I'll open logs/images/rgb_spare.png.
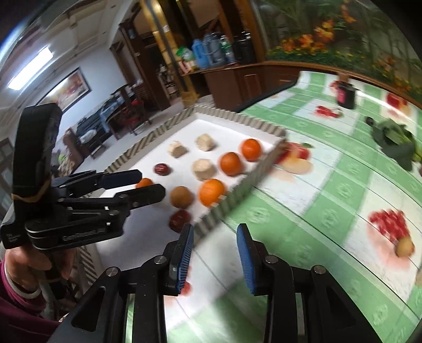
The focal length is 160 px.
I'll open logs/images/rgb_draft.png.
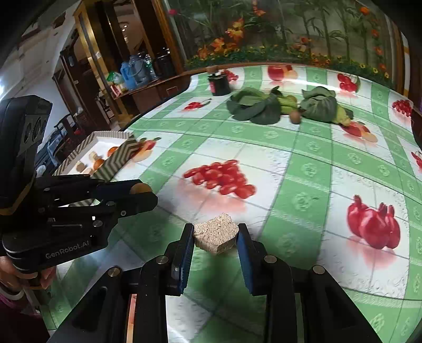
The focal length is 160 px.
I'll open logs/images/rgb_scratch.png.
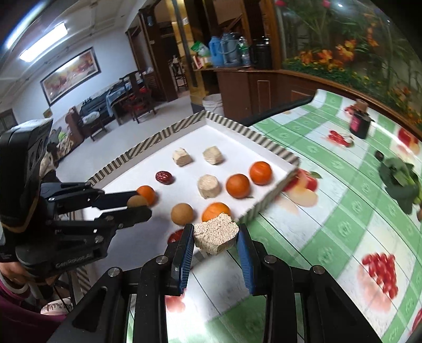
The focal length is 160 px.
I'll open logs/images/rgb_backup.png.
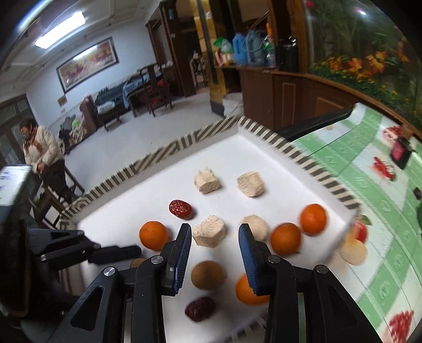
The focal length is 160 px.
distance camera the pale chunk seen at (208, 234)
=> 143 mm.
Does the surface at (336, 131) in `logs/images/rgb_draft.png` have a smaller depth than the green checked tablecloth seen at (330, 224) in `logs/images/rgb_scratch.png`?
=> No.
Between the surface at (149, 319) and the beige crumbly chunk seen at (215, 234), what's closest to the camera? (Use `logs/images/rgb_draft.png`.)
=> The surface at (149, 319).
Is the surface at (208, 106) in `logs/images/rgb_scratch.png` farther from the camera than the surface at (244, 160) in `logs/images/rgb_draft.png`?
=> Yes.
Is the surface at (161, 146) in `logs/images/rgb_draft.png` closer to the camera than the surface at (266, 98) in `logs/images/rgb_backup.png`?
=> Yes.
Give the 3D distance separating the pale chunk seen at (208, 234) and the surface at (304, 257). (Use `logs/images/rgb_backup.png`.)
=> 97 mm.
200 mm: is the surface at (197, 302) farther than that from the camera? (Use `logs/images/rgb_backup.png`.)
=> No.
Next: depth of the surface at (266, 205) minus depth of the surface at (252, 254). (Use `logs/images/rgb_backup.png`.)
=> 95 mm.
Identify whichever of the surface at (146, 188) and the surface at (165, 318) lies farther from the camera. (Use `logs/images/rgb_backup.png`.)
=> The surface at (146, 188).
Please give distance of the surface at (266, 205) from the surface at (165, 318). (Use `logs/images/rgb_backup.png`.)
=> 159 mm.
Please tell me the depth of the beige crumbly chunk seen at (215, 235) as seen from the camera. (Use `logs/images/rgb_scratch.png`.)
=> 109 mm.
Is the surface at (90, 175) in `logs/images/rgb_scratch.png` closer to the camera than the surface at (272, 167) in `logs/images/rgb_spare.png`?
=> No.
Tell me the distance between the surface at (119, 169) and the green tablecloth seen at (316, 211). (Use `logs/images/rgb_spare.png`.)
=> 326 mm.
